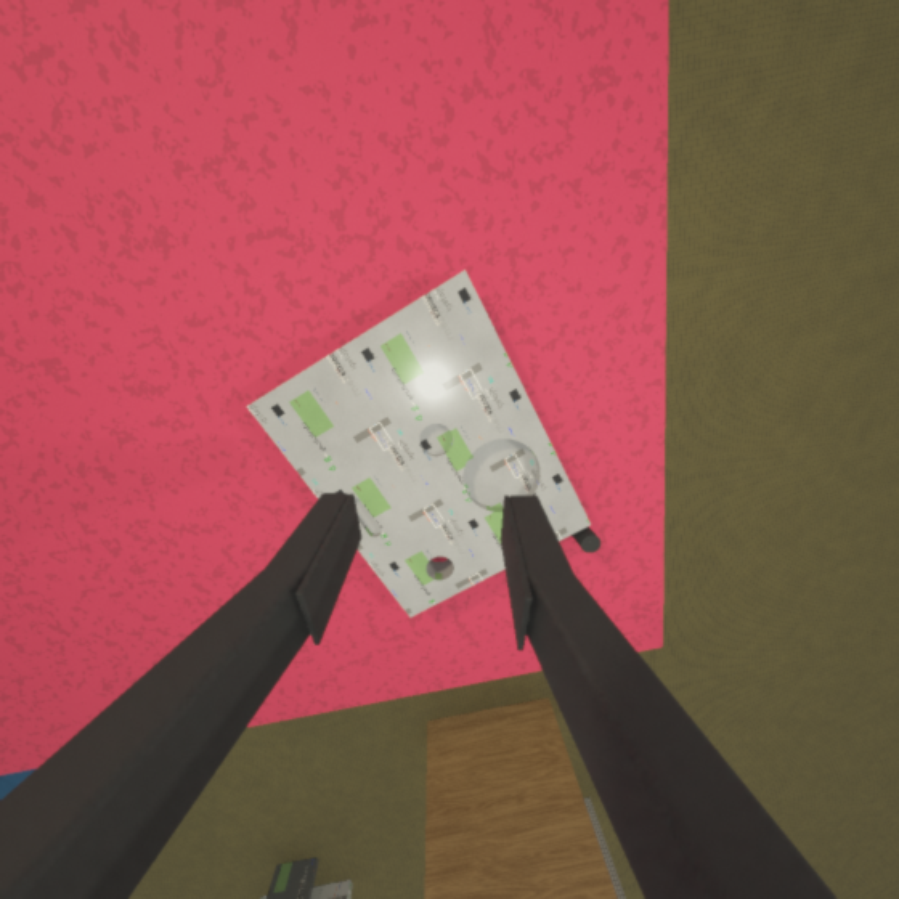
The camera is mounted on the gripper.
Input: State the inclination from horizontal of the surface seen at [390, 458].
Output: 0 degrees.
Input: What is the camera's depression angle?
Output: 74 degrees.
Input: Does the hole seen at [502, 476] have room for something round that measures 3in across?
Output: No.
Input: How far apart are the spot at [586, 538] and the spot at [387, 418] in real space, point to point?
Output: 6in.
